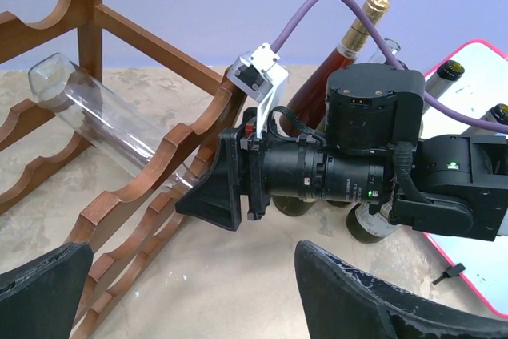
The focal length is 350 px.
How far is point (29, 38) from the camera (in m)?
0.350
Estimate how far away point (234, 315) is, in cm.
48.3
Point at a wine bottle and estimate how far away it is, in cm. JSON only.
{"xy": [105, 127], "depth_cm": 38.8}
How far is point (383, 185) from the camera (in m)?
0.285
